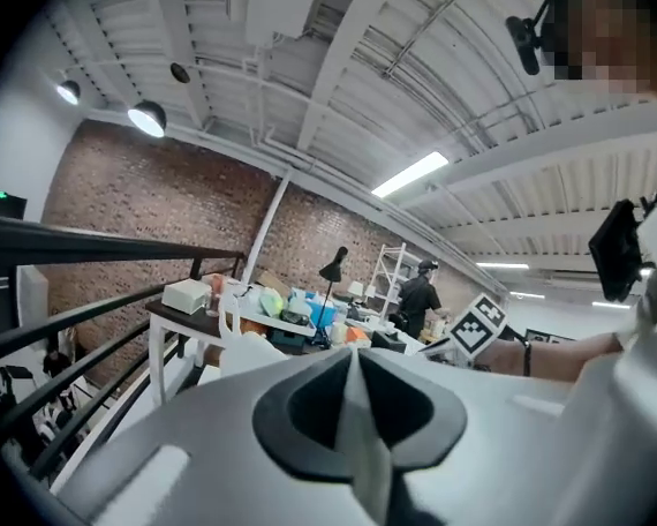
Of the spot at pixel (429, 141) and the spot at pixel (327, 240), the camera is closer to the spot at pixel (429, 141).
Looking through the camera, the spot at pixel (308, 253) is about 2.95 metres away.
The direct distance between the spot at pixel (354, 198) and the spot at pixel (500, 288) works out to 5.51 metres.
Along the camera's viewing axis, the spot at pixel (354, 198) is 3.16 metres out.
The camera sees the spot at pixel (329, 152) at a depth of 2.61 metres.
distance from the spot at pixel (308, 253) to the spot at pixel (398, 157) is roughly 2.05 metres
